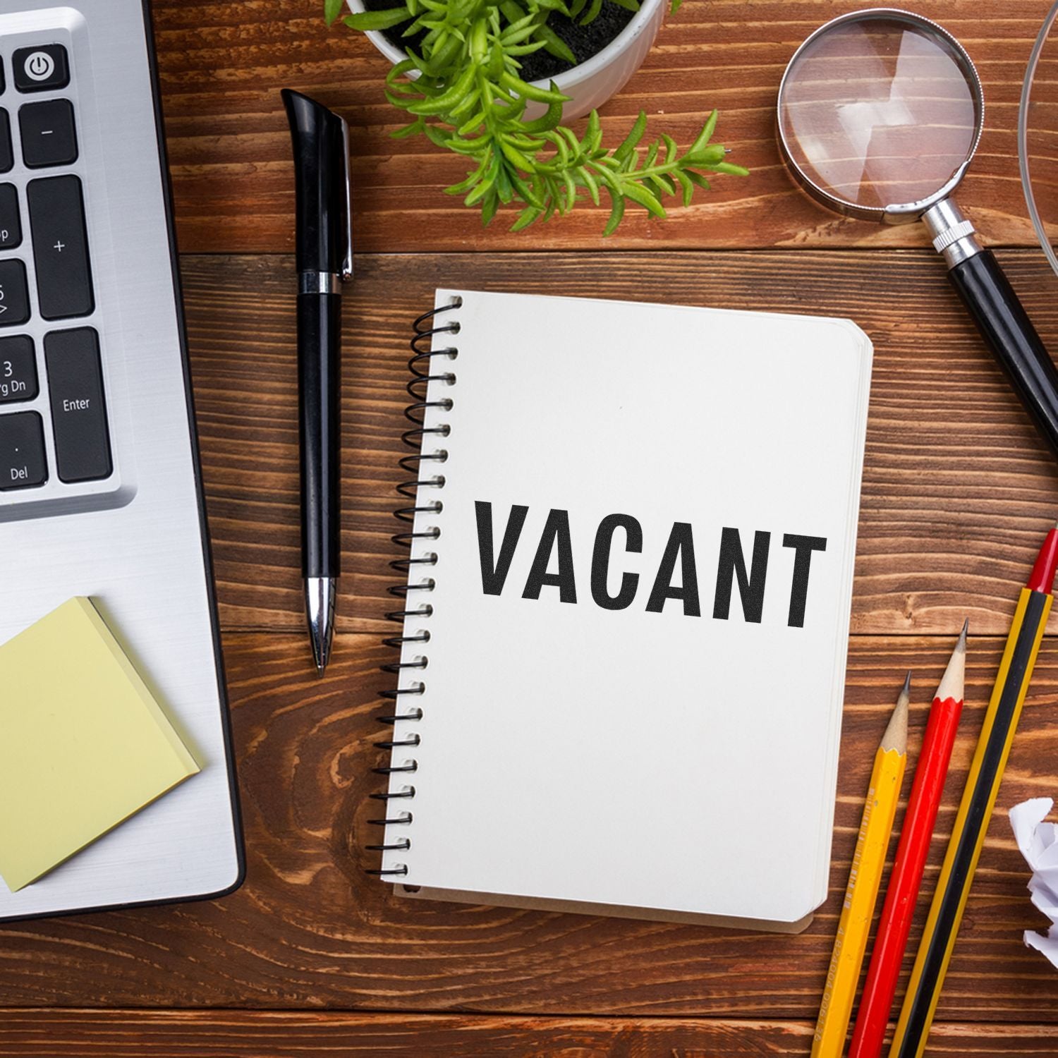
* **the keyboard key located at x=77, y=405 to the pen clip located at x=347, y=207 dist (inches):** 3.2
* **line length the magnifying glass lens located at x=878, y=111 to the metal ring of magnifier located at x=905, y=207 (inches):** 1.0
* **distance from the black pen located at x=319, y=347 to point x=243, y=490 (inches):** 1.6
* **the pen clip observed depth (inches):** 13.9
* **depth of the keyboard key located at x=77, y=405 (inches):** 12.8
